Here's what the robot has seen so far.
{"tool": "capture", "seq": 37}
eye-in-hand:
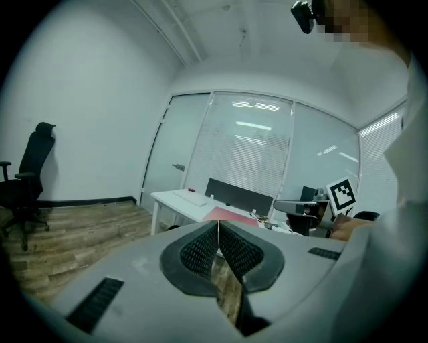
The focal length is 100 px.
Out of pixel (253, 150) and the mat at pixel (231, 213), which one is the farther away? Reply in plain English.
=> Between pixel (253, 150) and the mat at pixel (231, 213), the more distant from the lens is pixel (253, 150).
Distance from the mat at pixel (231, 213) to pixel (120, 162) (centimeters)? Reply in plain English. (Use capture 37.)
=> The real-world distance between pixel (120, 162) and the mat at pixel (231, 213) is approximately 177.1 centimetres.
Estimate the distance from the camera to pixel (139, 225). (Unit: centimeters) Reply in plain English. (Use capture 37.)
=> The distance from the camera to pixel (139, 225) is 116.7 centimetres.
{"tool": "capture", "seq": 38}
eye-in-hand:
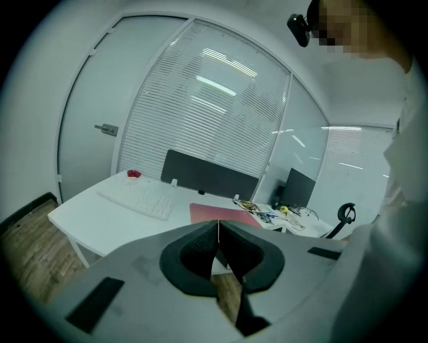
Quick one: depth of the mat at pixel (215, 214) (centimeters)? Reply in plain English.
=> The mat at pixel (215, 214) appears at a camera distance of 54.1 centimetres.
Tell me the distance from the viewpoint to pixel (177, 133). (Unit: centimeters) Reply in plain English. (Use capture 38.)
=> In camera coordinates, pixel (177, 133) has a depth of 64.3 centimetres.
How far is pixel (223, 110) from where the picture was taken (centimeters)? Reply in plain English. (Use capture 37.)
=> The image puts pixel (223, 110) at a depth of 129.8 centimetres.
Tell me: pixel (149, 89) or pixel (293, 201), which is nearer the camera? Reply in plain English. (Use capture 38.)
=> Measured from the camera, the closer of pixel (149, 89) and pixel (293, 201) is pixel (149, 89).
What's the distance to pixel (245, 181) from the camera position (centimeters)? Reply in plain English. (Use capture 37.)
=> The image puts pixel (245, 181) at a depth of 114.0 centimetres.
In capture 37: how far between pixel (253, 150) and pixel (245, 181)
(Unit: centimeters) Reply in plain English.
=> A string stretched from pixel (253, 150) to pixel (245, 181) would measure 38.7 centimetres.
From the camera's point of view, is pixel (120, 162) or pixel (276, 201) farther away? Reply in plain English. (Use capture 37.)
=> Of pixel (276, 201) and pixel (120, 162), the one farther from the camera is pixel (120, 162).
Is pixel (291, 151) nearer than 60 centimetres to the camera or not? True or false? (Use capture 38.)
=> False
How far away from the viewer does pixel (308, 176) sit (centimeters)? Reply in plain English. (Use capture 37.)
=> Pixel (308, 176) has a depth from the camera of 91.5 centimetres.
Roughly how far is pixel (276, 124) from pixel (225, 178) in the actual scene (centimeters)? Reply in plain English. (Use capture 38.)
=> Measured in 3D, the distance from pixel (276, 124) to pixel (225, 178) is 71.9 centimetres.
